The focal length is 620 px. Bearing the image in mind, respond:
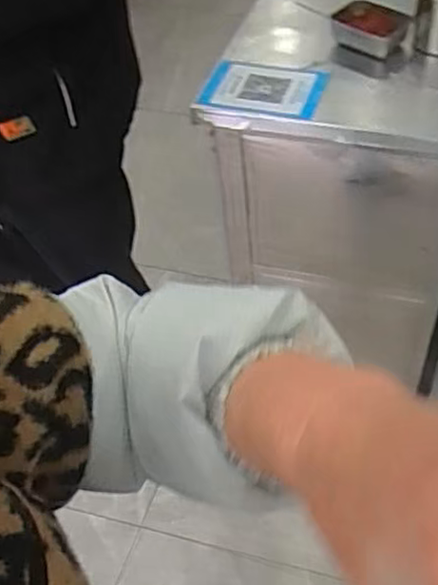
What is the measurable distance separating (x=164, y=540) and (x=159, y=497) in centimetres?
10.5

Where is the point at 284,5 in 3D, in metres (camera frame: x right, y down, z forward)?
(0.125, -0.510, 1.230)

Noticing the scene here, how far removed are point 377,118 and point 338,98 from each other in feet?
0.27

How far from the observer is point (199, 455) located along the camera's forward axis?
25.7 centimetres

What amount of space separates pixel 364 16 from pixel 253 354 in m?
1.07

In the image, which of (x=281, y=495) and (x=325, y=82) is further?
(x=325, y=82)

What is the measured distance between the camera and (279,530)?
4.310ft

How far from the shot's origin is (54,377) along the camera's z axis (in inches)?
10.66

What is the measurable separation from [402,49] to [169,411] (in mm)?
1086

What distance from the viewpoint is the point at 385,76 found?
111.8 cm

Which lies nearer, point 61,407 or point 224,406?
point 224,406

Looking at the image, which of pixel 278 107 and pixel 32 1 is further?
pixel 278 107

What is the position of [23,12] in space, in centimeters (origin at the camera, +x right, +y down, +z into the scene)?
(-20.9, -29.6, 76.4)

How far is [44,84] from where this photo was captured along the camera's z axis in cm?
82.5

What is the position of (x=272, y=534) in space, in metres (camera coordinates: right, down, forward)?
(0.117, 0.537, 1.314)

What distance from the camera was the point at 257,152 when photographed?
1.13 meters

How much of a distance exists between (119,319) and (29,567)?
136 millimetres

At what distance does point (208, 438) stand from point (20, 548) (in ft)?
0.27

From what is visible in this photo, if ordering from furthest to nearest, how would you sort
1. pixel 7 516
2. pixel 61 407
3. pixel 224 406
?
pixel 61 407 > pixel 224 406 > pixel 7 516

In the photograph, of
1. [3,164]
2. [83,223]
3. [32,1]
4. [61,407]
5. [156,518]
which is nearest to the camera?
[61,407]

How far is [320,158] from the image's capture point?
1093 mm

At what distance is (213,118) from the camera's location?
110.6 centimetres

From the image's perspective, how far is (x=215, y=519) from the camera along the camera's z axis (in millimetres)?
1354
